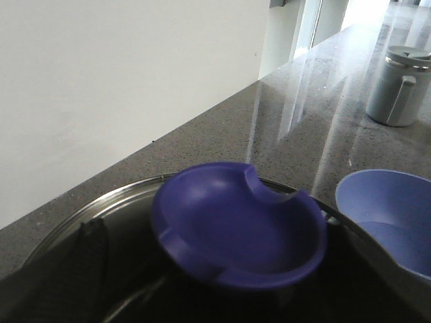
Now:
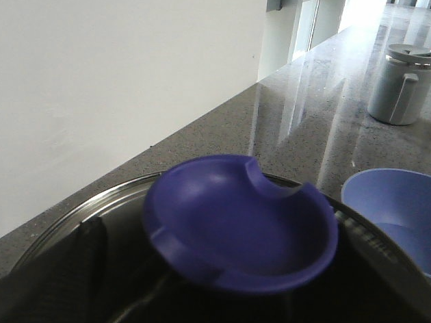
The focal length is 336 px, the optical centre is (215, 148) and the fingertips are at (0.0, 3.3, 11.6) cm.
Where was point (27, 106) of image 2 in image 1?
[36, 101]
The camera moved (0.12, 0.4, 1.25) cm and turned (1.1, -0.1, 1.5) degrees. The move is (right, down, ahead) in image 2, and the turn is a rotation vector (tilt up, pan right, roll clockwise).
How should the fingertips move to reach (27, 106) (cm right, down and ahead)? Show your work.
In image 1: (36, 101)
Lens distortion: small
Corrected for the turn = (36, 101) rotated by (-1.1, 0.1, -1.5) degrees = (36, 112)
Parallax in x = 36 − 27 = 9 px, too small to triangulate
Depth ≈ 30.6 cm
Right of the camera ≈ -16.9 cm
Down from the camera ≈ -3.8 cm
Offset = (right, down, depth) − fingertips = (-16.9, -3.8, 30.6) − (0.0, 3.3, 11.6) = (-16.9, -7.1, 19.0) cm
Between the fingers? no
